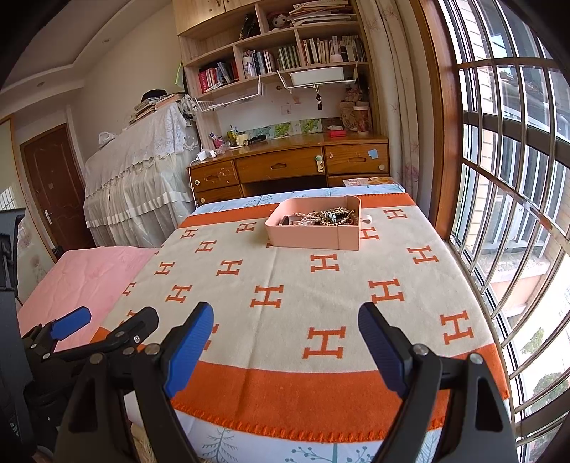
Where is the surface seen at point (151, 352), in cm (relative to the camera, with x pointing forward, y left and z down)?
(7.1, 5.7, 4.5)

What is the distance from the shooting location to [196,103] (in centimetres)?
113.8

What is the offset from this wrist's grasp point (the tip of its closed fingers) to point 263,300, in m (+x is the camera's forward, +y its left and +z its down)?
(0.184, 0.034, 0.044)

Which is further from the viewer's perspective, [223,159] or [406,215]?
[223,159]

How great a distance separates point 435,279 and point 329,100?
145.4cm

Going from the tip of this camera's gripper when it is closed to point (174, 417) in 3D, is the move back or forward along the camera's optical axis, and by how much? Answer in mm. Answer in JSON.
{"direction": "back", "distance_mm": 84}

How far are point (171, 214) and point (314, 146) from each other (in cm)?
100.6

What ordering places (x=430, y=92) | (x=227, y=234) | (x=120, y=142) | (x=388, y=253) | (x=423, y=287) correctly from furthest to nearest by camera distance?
(x=120, y=142) → (x=430, y=92) → (x=227, y=234) → (x=388, y=253) → (x=423, y=287)

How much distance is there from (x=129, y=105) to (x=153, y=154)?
81.6 centimetres

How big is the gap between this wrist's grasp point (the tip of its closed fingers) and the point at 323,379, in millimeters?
132

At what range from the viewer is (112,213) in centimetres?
139.2

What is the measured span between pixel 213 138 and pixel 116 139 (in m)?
0.97

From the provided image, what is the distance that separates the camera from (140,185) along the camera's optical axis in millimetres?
1234

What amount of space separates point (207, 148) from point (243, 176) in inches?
19.11

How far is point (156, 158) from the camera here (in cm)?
119.4

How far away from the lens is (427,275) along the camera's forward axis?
27.9 centimetres

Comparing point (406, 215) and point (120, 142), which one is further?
point (120, 142)

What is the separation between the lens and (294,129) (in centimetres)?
144.8

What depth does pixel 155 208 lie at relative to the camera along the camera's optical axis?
4.246 ft

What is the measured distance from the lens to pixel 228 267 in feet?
1.30

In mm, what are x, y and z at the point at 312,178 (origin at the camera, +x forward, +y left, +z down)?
(1155, -149, -369)

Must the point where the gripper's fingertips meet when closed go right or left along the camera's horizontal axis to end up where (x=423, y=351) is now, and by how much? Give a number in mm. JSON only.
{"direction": "right", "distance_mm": 56}

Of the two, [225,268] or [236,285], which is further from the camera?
[225,268]

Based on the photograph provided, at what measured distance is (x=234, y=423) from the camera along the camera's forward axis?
166 mm

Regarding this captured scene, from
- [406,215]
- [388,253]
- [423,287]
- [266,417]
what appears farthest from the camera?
[406,215]

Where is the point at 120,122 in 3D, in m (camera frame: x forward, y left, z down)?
(1.353, 1.546, -1.150)

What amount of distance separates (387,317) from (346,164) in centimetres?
94.9
